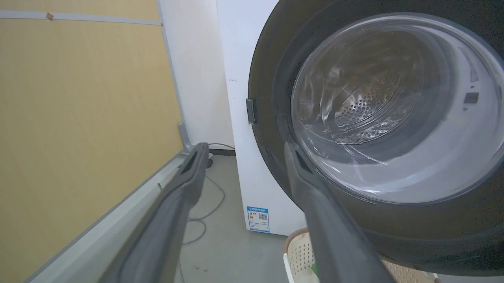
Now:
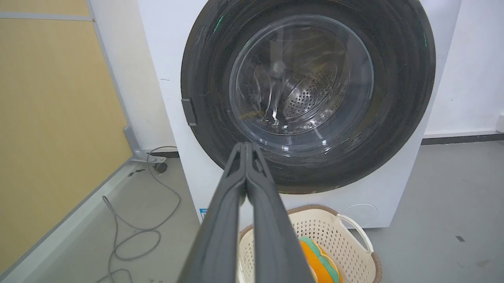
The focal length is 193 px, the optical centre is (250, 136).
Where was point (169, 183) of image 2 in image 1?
[214, 178]
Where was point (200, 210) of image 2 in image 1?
[247, 207]
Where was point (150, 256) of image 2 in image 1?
[196, 245]
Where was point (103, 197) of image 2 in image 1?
[158, 184]
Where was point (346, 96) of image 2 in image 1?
[418, 105]
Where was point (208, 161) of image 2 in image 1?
[262, 161]
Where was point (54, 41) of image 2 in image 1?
[129, 42]
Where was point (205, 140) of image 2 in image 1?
[263, 140]
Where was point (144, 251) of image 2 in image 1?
[191, 239]
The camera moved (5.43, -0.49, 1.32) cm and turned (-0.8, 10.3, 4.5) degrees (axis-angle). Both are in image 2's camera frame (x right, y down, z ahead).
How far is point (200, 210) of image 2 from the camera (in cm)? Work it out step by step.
Match in image 1: (247, 207)
Lens distortion: small
Corrected for the turn = (247, 207) rotated by (0.8, -10.3, -4.5) degrees = (218, 206)
Shift in x = 218 − 200 = 18 px
Pixels from centre = 218 − 250 = -32 px
Depth = (focal length × move right − pixels from centre × move ahead) / shift = (193 × 5.43 − (-32) × 1.32) / 18 = (1047.99 − (-42.24)) / 18 = 1090.23 / 18 = 60.6 cm
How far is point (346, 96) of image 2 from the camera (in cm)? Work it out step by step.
Match in image 1: (418, 105)
Lens distortion: too large to triangulate
Estimated depth ≈ 44.2 cm
